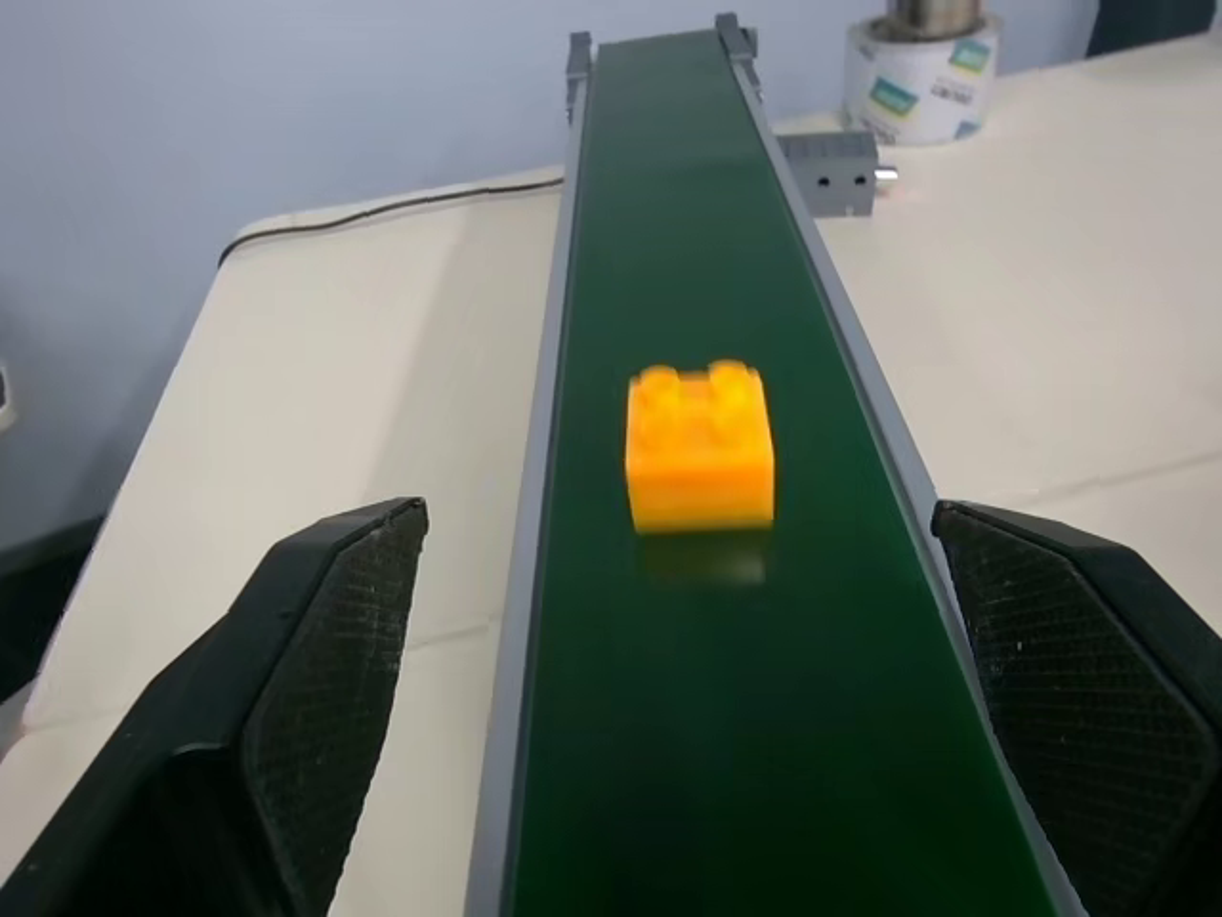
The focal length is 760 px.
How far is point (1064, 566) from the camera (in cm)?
7.4
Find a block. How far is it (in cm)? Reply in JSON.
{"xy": [701, 449], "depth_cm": 15.2}
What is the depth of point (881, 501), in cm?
15.5
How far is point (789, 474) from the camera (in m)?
0.164
